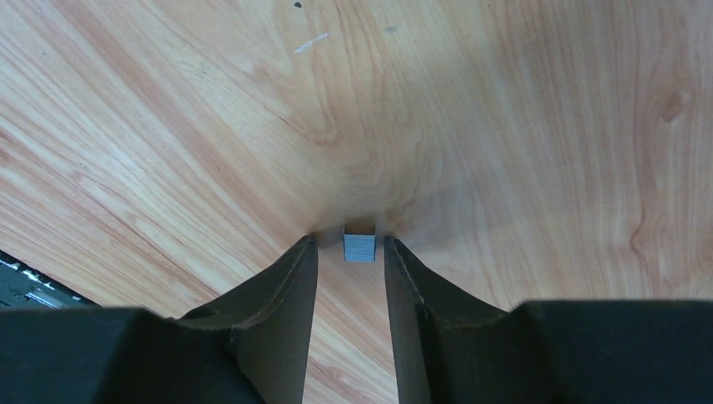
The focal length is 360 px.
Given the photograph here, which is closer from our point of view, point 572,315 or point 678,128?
point 572,315

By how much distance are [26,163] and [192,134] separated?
68 mm

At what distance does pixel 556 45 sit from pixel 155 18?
0.107m

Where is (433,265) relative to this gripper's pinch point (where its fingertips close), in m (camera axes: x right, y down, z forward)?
(0.041, 0.011, 0.009)

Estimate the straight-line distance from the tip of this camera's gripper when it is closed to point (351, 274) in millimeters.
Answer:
23

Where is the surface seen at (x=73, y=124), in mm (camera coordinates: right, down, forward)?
(-93, -25, 118)

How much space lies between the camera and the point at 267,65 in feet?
0.335

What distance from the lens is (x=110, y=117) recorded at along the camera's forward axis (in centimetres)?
11.6

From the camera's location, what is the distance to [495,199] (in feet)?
0.430

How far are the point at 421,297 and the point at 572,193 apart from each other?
8.1 cm

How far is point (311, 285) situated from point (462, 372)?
0.083 meters

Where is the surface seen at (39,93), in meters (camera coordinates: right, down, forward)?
(-0.098, -0.033, 0.111)

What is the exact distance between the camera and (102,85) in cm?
10.8

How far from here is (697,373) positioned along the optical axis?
0.030m

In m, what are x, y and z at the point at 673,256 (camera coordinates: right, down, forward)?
(0.131, 0.023, 0.146)

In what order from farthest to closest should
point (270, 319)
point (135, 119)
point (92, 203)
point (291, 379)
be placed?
point (92, 203) > point (135, 119) > point (291, 379) > point (270, 319)

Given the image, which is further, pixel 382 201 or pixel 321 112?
pixel 382 201

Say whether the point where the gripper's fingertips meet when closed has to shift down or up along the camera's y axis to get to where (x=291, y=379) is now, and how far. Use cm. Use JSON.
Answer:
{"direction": "down", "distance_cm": 2.8}

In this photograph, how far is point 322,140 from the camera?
11.8 cm

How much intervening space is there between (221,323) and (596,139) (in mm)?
119

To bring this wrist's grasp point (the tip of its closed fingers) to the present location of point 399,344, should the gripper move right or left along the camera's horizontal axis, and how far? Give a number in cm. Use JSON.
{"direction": "right", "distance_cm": 2.0}

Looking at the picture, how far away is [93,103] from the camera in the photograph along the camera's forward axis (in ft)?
0.369

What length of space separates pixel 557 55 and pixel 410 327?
0.267 ft

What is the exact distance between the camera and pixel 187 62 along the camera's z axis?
0.337 ft

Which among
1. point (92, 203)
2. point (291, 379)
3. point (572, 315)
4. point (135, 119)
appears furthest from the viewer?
point (92, 203)

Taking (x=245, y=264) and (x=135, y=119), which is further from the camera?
(x=245, y=264)

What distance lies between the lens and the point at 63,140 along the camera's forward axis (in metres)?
0.123
